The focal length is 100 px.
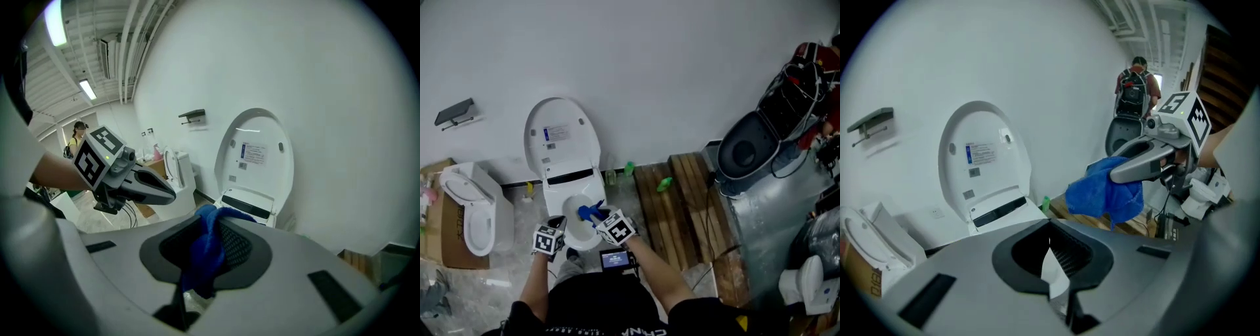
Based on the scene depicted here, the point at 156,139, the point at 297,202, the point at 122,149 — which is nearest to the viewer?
the point at 122,149

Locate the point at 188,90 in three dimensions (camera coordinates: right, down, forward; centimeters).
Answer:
(-19.8, -73.4, 80.2)

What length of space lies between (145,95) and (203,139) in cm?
204.2

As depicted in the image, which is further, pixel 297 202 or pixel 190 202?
pixel 190 202

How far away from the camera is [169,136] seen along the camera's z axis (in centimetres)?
149.4

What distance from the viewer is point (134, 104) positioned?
9.494ft

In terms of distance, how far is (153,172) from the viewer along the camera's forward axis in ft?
0.685

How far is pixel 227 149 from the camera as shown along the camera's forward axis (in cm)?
60.5

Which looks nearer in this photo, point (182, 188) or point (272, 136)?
point (272, 136)

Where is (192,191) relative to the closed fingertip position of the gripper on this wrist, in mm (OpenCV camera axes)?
(-190, 220, 993)

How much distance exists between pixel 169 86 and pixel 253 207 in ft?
4.977

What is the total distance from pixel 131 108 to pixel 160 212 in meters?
4.367

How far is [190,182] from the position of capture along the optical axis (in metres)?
1.048

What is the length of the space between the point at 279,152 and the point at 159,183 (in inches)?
20.16

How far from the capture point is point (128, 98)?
2.739 meters

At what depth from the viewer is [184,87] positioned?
0.821 metres

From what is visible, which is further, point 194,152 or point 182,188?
point 194,152

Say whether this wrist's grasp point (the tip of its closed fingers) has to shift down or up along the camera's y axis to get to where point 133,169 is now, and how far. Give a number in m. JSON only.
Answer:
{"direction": "up", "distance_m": 0.048}

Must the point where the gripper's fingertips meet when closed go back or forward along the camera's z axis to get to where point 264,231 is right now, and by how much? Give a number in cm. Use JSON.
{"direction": "back", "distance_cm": 4.3}

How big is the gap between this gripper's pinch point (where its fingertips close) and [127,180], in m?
0.146

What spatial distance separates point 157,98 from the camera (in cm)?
134.6

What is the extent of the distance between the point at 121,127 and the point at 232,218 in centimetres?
481.5

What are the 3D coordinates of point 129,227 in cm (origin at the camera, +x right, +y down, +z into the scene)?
(-106.6, 80.5, 99.1)

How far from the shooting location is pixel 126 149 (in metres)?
0.161

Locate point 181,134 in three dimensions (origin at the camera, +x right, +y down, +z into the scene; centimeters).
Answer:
(-35.2, -41.1, 119.6)

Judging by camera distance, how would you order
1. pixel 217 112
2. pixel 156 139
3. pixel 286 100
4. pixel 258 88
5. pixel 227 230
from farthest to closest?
pixel 156 139 > pixel 217 112 > pixel 258 88 > pixel 286 100 > pixel 227 230

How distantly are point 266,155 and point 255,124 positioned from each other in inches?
6.84
